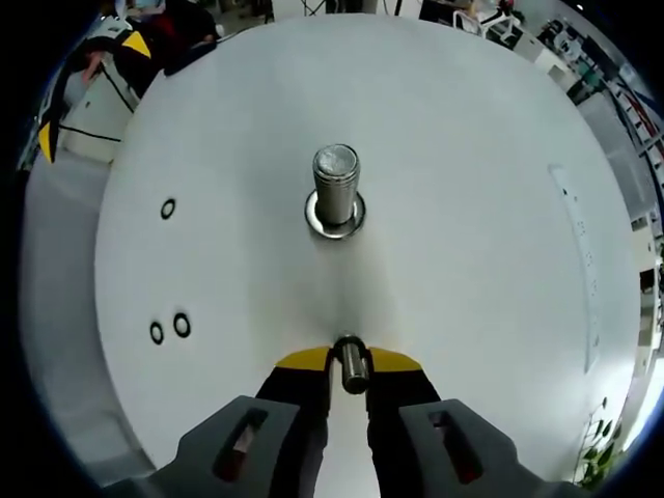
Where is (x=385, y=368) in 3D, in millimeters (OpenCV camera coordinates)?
(19, 48, 82)

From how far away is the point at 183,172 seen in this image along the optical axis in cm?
15.3

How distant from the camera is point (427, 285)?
0.135 meters

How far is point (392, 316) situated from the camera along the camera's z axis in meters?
0.131

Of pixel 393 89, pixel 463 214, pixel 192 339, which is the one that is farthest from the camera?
pixel 393 89

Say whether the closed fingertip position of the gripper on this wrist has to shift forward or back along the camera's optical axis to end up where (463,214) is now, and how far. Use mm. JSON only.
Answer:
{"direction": "forward", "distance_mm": 20}

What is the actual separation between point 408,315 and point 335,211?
3.11 inches

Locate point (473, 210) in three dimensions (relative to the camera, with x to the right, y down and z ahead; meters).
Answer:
(0.104, -0.034, 0.147)

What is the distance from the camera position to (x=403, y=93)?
0.567 ft

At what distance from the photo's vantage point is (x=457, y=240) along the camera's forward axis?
0.141m

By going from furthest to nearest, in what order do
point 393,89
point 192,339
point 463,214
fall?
point 393,89, point 463,214, point 192,339

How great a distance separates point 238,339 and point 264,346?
0.061ft

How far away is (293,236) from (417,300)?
3.56 inches

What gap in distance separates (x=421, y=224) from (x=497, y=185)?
0.309ft

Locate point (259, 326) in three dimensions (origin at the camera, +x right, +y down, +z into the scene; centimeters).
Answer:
(-5.0, 4.6, 12.9)

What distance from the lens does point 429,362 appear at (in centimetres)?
12.4

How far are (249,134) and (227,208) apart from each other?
0.071 m

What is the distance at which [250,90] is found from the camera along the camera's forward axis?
17.4 centimetres

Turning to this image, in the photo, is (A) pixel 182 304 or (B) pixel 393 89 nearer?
(A) pixel 182 304

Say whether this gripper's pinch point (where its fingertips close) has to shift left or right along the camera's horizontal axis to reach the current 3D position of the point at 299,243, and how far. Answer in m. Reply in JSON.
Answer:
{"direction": "left", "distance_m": 0.030}

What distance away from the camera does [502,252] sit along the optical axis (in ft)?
0.460

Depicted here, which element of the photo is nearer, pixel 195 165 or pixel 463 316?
pixel 463 316

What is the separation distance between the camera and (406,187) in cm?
14.9

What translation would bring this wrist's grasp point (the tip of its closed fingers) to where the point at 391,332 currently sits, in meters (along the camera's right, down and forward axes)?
(0.029, -0.013, 0.003)

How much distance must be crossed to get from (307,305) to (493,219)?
0.156 m

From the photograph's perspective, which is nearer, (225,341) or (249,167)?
(225,341)

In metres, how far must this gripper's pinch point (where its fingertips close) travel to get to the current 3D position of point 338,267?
0.055
